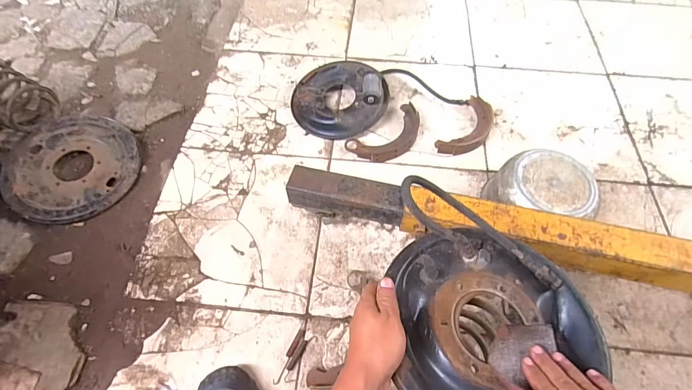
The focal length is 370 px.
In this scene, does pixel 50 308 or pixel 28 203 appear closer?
pixel 50 308

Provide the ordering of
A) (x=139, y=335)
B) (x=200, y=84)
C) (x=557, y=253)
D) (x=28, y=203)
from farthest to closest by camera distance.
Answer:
1. (x=200, y=84)
2. (x=28, y=203)
3. (x=139, y=335)
4. (x=557, y=253)

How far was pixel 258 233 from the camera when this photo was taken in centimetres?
85.6

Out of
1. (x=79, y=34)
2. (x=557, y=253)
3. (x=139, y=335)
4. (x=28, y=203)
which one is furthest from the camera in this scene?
(x=79, y=34)

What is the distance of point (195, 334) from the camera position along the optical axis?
0.74m

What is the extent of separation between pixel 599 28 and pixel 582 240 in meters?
0.94

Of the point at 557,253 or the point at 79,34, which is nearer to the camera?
the point at 557,253

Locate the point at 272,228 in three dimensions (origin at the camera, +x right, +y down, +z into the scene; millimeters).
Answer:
(-171, 77, 862)

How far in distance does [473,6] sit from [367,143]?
2.421 ft

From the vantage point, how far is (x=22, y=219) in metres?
0.86

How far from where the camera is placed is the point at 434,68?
1.15 meters

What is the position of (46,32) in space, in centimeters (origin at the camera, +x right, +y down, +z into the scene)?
(-99.7, -53.9, 123.3)

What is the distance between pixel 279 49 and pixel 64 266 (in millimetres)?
831

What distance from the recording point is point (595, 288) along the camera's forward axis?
79.4 centimetres

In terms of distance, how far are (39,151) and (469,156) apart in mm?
1082

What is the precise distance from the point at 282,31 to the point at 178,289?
871 millimetres

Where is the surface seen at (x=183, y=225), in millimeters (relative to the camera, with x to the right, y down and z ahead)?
(-379, 70, 867)

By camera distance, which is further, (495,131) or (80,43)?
(80,43)

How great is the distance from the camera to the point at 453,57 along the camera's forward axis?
1.17 m

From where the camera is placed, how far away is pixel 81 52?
3.869 feet

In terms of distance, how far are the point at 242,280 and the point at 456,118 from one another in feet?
2.30

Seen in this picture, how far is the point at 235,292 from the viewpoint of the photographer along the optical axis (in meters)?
0.78

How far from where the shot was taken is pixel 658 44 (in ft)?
3.88
